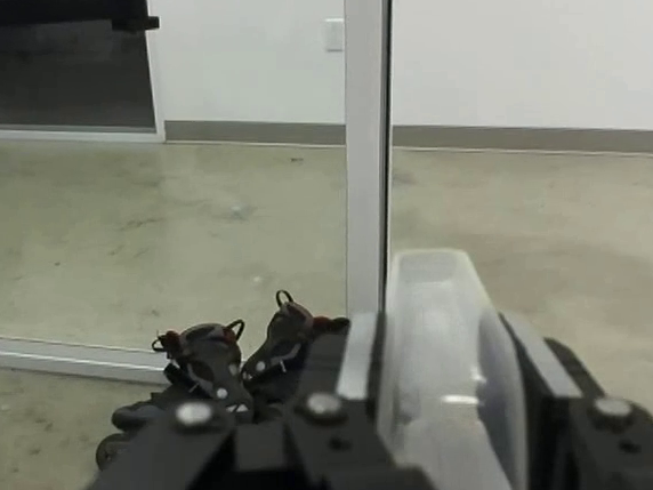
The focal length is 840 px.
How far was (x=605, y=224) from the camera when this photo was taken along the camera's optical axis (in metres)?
2.896

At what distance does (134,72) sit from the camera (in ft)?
11.801

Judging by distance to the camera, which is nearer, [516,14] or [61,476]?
[61,476]

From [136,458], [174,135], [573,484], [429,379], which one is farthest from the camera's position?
[174,135]

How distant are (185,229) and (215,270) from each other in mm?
349

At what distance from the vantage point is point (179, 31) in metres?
3.253

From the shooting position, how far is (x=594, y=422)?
0.436ft

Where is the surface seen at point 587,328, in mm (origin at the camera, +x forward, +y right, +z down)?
(2315, 705, 228)

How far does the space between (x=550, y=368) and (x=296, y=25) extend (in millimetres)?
3114

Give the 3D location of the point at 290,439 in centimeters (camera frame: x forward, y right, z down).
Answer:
(11.9, -0.5, 2.8)

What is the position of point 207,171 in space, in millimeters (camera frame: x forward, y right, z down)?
(3350, -481, -292)

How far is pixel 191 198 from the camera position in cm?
312.3

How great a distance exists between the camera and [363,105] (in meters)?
1.633

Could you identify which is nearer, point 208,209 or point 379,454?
point 379,454

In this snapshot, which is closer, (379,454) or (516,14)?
(379,454)

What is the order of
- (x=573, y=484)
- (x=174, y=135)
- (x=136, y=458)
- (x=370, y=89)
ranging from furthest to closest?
(x=174, y=135), (x=370, y=89), (x=573, y=484), (x=136, y=458)

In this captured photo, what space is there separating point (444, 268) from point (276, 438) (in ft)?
0.233

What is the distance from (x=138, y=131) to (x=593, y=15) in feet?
6.287

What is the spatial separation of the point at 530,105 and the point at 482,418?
341.5 centimetres

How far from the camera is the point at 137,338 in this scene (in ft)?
7.517

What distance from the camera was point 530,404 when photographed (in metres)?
0.146

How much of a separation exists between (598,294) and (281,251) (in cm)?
96.6

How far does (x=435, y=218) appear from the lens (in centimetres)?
300.3
